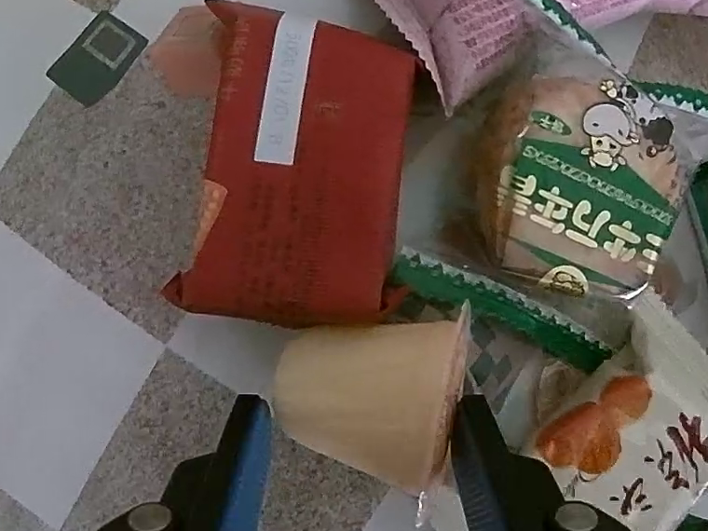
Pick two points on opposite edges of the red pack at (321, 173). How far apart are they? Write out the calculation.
Actual span ≈ 4.0 cm
Edge pixels: (206, 156), (400, 185)
Apparent span = √((400 - 206)² + (185 - 156)²) = 196 px
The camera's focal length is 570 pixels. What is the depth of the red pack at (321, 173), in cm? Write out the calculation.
Depth = focal length × actual span / apparent span = 570 × 4.0 / 196 = 11.6 cm
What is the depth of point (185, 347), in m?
0.134
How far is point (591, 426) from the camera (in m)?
0.123
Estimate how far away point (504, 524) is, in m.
0.079
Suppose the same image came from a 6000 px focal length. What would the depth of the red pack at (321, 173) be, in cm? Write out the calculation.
Depth = focal length × actual span / apparent span = 6000 × 4.0 / 196 = 122.4 cm
